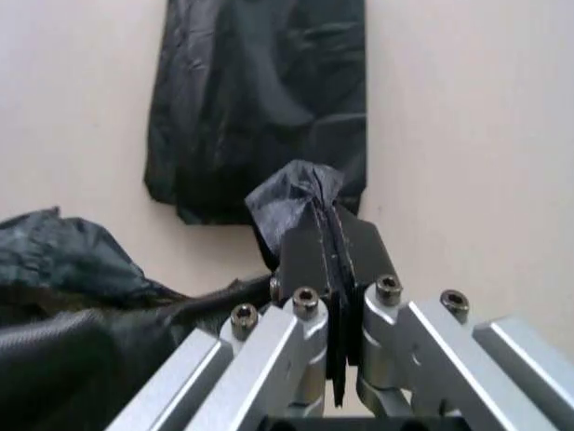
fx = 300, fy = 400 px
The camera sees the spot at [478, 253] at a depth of 395 mm.
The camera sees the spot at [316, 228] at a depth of 122 mm.
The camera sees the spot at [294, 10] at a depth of 420 mm.
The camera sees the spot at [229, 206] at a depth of 425 mm.
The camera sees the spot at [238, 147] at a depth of 419 mm.
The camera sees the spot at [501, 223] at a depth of 391 mm.
